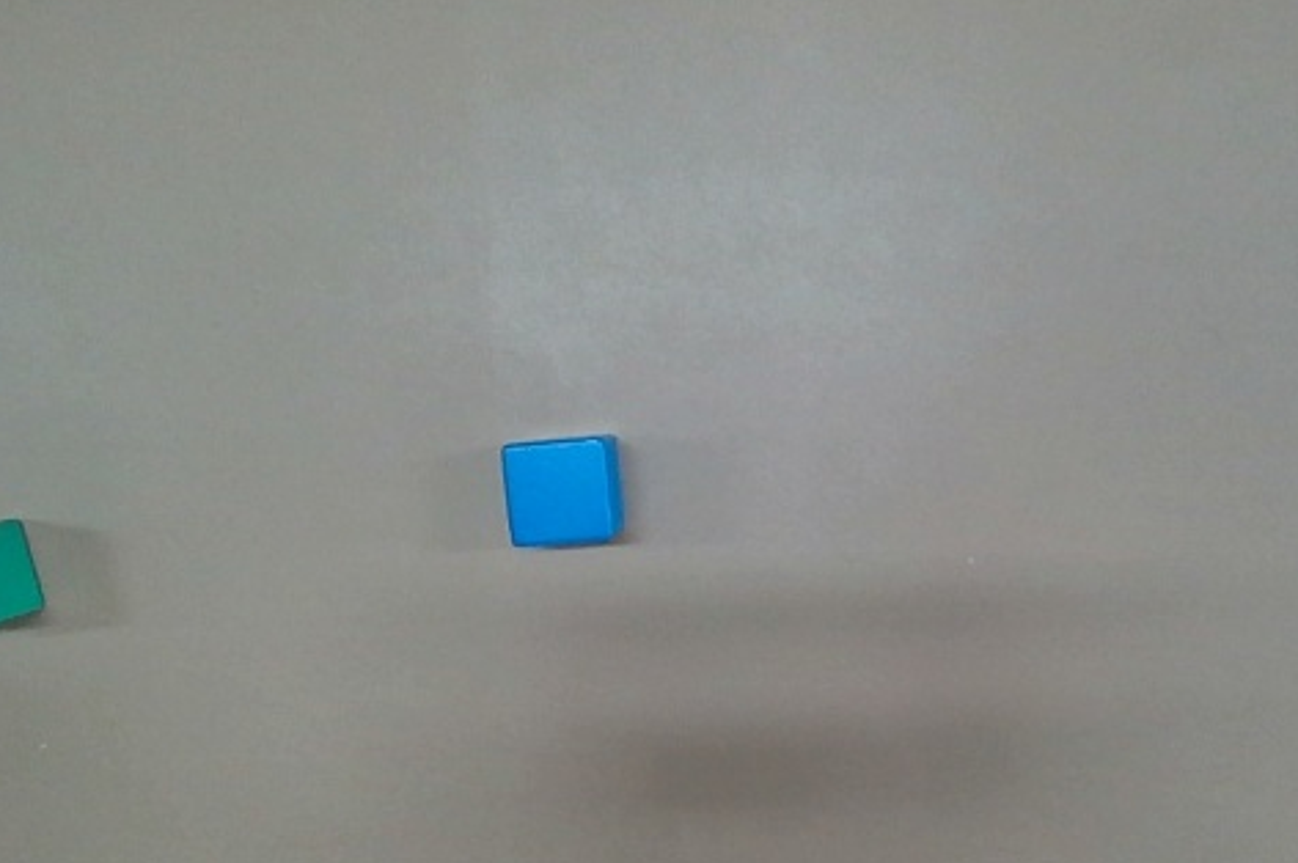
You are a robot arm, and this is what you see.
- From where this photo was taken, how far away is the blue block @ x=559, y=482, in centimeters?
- The blue block @ x=559, y=482 sits about 51.1 centimeters away.
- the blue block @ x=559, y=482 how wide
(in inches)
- Around 2.1 inches, I'd say.
